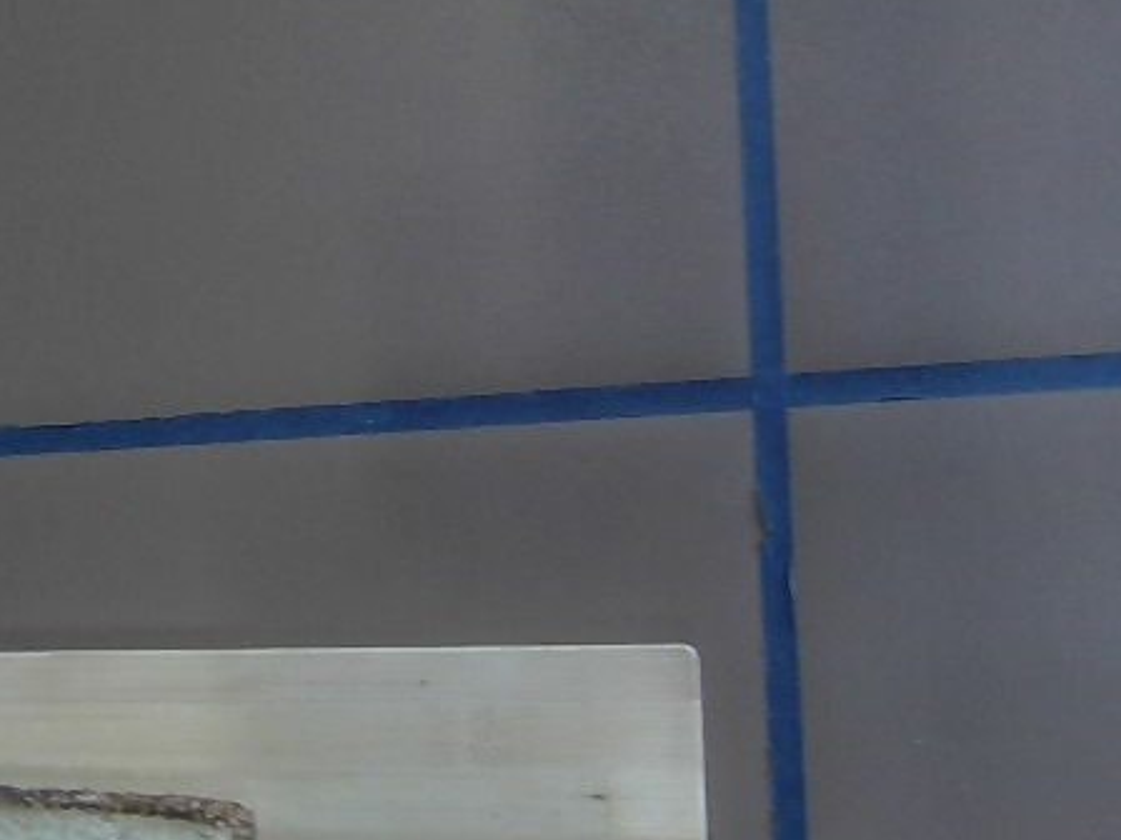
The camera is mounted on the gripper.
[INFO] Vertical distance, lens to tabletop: 35.5 cm
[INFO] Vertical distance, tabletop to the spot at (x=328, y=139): 0.0 cm
